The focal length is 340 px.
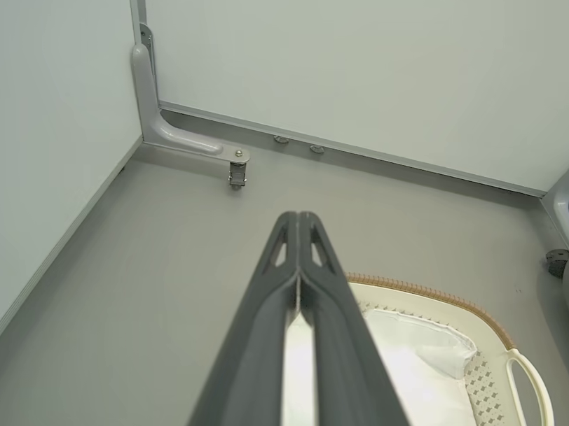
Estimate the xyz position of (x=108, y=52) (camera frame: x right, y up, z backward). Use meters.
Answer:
(-0.251, 0.230, -0.480)

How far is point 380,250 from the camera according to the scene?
27.07 inches

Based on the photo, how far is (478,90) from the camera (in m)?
0.651

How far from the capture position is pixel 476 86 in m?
0.645

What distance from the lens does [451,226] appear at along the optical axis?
0.772 m

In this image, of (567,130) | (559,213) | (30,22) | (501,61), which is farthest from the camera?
(559,213)

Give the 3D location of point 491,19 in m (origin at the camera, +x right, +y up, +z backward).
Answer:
(0.355, 0.333, -0.559)

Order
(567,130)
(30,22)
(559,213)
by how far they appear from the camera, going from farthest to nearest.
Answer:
(559,213) > (567,130) > (30,22)

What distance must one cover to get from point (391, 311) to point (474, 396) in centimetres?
15.3

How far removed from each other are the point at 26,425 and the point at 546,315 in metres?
0.861

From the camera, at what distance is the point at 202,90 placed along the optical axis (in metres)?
0.724

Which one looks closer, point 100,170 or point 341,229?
point 100,170

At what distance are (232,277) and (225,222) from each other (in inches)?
4.79

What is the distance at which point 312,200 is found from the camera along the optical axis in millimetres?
748

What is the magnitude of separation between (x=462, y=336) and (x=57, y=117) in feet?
1.957

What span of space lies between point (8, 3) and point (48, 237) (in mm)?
277

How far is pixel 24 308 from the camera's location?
0.496 m

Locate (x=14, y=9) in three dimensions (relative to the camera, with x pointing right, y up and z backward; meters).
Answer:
(-0.253, 0.191, -0.305)

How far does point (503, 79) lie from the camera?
629 mm

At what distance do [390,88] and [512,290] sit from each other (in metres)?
0.476

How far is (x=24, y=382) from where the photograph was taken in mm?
435

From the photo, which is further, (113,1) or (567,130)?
(567,130)

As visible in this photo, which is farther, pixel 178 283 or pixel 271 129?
pixel 271 129
